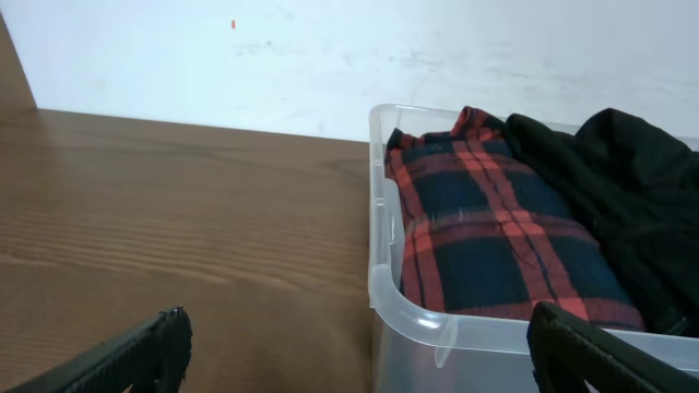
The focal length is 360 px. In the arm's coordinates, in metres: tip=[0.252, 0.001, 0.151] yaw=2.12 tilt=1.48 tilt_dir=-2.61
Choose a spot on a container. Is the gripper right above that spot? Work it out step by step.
Container: pixel (442, 353)
Spot straight below the gripper: below the image
Offset right in the image ~ 0.042 m
Offset up in the image ~ 0.023 m
Image right, in the arm's axes = (cos(yaw), sin(yaw)) = (cos(2.12), sin(2.12)) = (-0.522, 0.853)
Image up, in the arm's axes = (-sin(yaw), cos(yaw)) = (-0.853, -0.522)
Move = offset right * image right + offset up * image up = 0.042 * (-0.522, 0.853) + 0.023 * (-0.853, -0.522) = (-0.042, 0.024) m
New position = tip + move = (0.252, 0.001) + (-0.042, 0.024) = (0.210, 0.025) m
Length of the move = sqrt((-0.042)**2 + 0.024**2) = 0.048 m
Lined up (within 0.02 m)? 0.048 >= 0.02, so no
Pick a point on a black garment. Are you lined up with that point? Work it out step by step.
Black garment: pixel (619, 168)
Spot straight below the gripper: below the image
Offset right in the image ~ 0.266 m
Offset up in the image ~ 0.239 m
Image right, in the arm's axes = (cos(yaw), sin(yaw)) = (cos(2.12), sin(2.12)) = (-0.522, 0.853)
Image up, in the arm's axes = (-sin(yaw), cos(yaw)) = (-0.853, -0.522)
Move = offset right * image right + offset up * image up = 0.266 * (-0.522, 0.853) + 0.239 * (-0.853, -0.522) = (-0.343, 0.102) m
New position = tip + move = (0.252, 0.001) + (-0.343, 0.102) = (-0.091, 0.103) m
Length of the move = sqrt((-0.343)**2 + 0.102**2) = 0.358 m
Lined up (within 0.02 m)? 0.358 >= 0.02, so no
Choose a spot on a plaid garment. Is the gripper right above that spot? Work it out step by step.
Plaid garment: pixel (500, 254)
Spot straight below the gripper: below the image
Offset right in the image ~ 0.104 m
Offset up in the image ~ 0.111 m
Image right, in the arm's axes = (cos(yaw), sin(yaw)) = (cos(2.12), sin(2.12)) = (-0.522, 0.853)
Image up, in the arm's axes = (-sin(yaw), cos(yaw)) = (-0.853, -0.522)
Move = offset right * image right + offset up * image up = 0.104 * (-0.522, 0.853) + 0.111 * (-0.853, -0.522) = (-0.149, 0.031) m
New position = tip + move = (0.252, 0.001) + (-0.149, 0.031) = (0.103, 0.032) m
Length of the move = sqrt((-0.149)**2 + 0.031**2) = 0.152 m
Lined up (within 0.02 m)? 0.152 >= 0.02, so no
